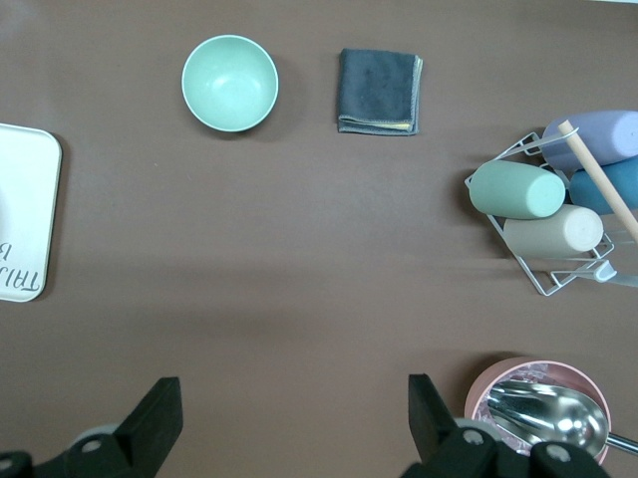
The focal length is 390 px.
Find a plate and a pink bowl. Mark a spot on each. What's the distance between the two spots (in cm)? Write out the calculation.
Plate: pixel (30, 151), depth ≈ 58.5 cm
Pink bowl: pixel (561, 373), depth ≈ 54.9 cm
Offset across the image ≈ 85.6 cm
Depth offset = 58.5 - 54.9 = 3.6 cm
Straight-line distance = √(offset across the image² + depth offset²) = √(85.6² + 3.6²) = 85.7 cm
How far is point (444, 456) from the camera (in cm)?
9.6
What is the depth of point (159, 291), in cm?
60.1
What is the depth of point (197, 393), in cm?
60.9
